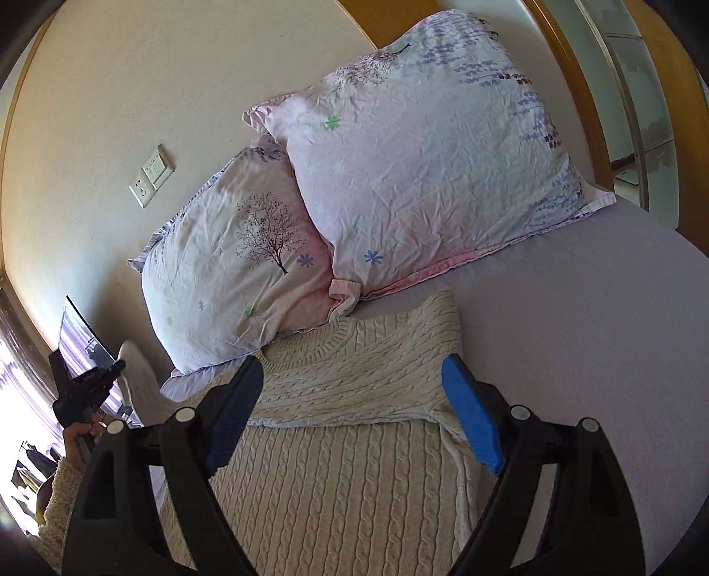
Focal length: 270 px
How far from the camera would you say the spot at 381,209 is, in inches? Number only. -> 13.3
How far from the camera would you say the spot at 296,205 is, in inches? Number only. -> 16.8
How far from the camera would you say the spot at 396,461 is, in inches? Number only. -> 7.7
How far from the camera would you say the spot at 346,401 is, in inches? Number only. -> 11.0
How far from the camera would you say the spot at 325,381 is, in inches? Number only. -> 12.7
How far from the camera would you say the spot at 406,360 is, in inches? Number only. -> 11.1
